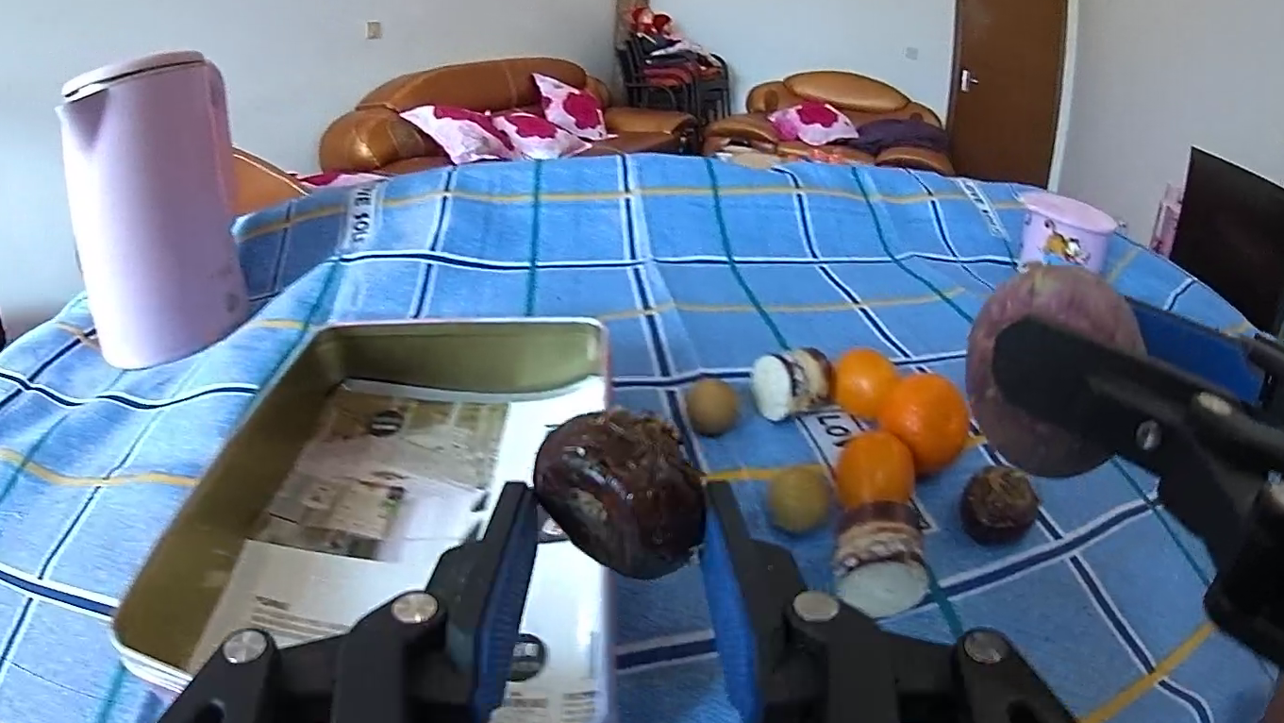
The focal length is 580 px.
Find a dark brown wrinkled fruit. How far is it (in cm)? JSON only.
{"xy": [613, 475], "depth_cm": 10.4}
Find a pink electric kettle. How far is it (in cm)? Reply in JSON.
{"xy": [147, 147], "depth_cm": 26.9}
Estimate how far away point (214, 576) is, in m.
0.169
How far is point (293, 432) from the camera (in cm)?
24.6
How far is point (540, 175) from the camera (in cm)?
49.1
